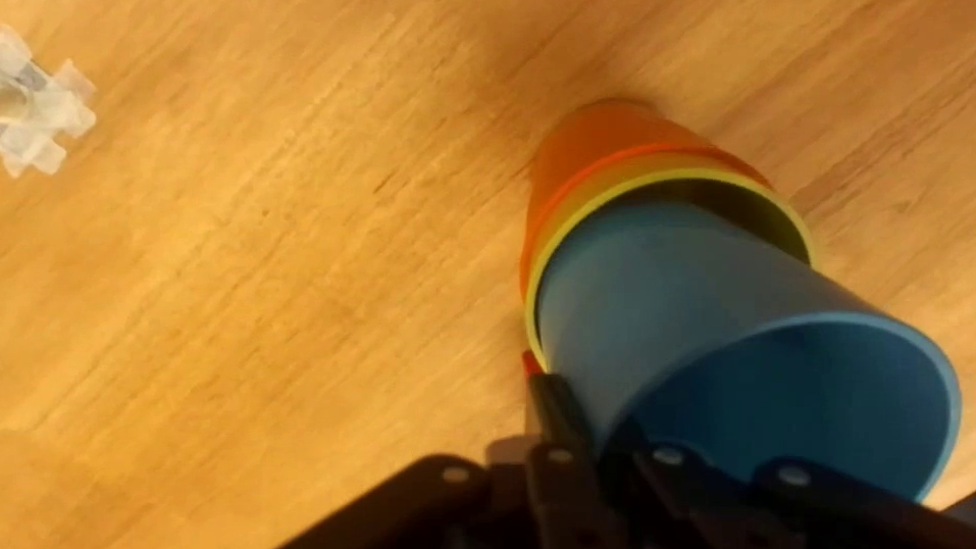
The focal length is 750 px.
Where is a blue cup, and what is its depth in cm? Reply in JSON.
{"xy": [766, 396], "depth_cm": 18.8}
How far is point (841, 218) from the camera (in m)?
0.311
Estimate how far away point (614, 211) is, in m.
0.193
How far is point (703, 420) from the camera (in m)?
0.195
